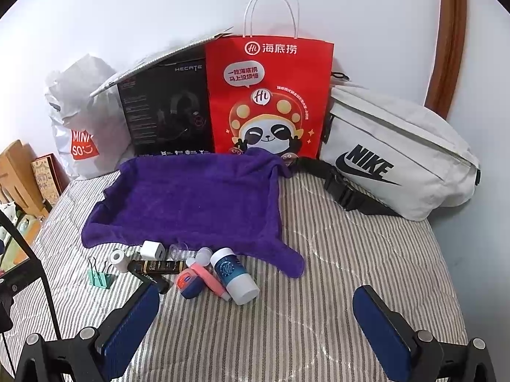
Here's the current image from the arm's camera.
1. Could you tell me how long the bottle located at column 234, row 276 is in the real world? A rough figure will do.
It comes to about 8 cm.
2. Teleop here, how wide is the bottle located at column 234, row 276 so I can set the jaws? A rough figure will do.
4 cm wide.
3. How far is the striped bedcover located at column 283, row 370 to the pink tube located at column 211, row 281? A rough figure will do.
Estimated: 15 cm.
